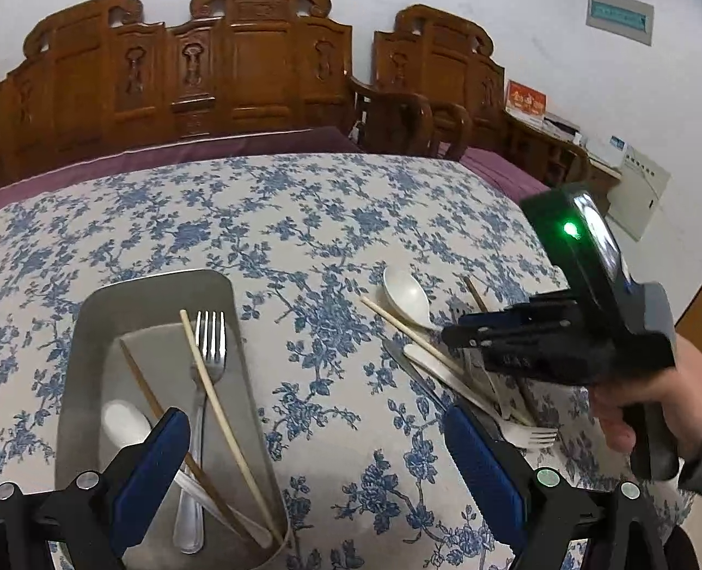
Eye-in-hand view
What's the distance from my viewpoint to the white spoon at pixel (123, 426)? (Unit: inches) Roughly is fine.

7 inches.

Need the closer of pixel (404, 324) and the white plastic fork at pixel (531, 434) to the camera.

The white plastic fork at pixel (531, 434).

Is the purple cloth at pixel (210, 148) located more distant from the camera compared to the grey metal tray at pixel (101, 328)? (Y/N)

Y.

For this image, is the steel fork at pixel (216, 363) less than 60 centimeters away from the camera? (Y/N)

Y.

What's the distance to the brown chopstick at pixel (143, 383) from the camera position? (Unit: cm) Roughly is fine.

21 centimeters.

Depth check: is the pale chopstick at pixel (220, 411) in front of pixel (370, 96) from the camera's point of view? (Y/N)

Y.

